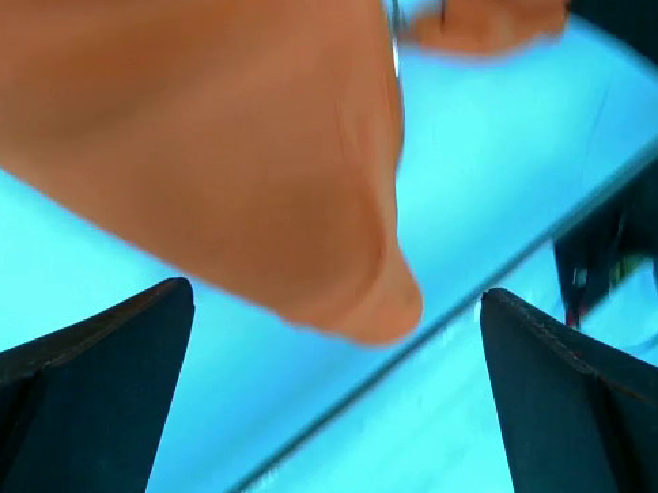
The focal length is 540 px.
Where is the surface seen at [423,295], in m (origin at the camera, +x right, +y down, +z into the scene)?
(0.070, 0.036, 0.391)

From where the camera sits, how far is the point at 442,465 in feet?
1.52

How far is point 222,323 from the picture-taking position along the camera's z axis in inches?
12.32

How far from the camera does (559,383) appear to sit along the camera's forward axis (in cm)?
9.0

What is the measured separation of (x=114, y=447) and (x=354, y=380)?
28.5 cm

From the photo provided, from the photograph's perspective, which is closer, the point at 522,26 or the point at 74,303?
the point at 74,303

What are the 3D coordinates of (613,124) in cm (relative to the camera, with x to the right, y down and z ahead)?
(24.9, -10.7, 45.0)

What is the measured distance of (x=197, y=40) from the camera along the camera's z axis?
232mm

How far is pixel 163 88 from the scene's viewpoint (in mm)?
232

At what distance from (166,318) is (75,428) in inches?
1.73

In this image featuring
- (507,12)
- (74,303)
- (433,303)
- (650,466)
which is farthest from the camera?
(433,303)

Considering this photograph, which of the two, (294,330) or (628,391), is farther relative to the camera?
(294,330)

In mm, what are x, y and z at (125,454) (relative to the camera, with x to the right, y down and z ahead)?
(-42, 43, 113)

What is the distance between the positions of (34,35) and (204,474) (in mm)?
262

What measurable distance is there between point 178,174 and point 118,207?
31 millimetres

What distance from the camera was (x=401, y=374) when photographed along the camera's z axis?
397 mm

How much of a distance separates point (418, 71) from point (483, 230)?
0.14m

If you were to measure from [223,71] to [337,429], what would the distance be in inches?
10.13

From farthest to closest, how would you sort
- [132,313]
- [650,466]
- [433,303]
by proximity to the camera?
1. [433,303]
2. [132,313]
3. [650,466]

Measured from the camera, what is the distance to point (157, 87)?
23.1cm

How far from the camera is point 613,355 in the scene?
0.298 ft

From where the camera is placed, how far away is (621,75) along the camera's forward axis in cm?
43.6

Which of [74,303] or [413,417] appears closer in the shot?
[74,303]
